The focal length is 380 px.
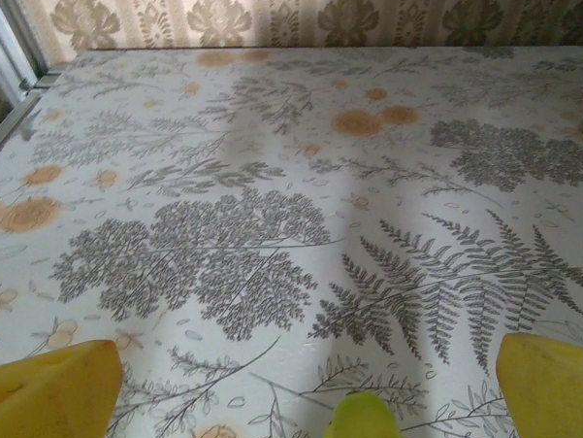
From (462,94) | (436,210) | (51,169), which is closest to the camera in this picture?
(436,210)

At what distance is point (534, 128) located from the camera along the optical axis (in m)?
0.308

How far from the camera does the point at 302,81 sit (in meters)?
0.366

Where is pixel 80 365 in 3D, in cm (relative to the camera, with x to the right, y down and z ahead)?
(-4.5, 3.1, 8.1)

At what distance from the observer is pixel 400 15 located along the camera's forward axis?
415 mm

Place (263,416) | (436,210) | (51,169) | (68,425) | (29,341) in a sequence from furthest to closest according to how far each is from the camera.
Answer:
(51,169)
(436,210)
(29,341)
(263,416)
(68,425)

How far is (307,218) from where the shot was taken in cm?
23.9

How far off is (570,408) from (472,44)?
0.472 m

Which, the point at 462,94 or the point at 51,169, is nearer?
the point at 51,169

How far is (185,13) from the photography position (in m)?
0.407

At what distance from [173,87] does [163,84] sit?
1.4 centimetres

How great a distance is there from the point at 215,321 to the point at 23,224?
0.145 meters

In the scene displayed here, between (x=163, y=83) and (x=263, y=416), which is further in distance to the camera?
(x=163, y=83)

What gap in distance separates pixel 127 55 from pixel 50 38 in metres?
0.093

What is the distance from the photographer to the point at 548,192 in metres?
0.254

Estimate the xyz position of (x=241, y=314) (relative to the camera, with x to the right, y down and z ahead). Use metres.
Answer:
(-0.026, 0.048, 0.193)

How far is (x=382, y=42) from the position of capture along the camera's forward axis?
435mm

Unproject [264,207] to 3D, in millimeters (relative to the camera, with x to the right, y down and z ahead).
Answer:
(-17, -7, 245)

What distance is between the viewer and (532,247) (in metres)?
0.221

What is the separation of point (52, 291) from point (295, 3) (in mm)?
362

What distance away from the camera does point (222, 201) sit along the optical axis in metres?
0.249

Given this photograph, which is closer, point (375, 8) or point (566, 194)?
point (566, 194)

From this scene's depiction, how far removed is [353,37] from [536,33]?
218 mm
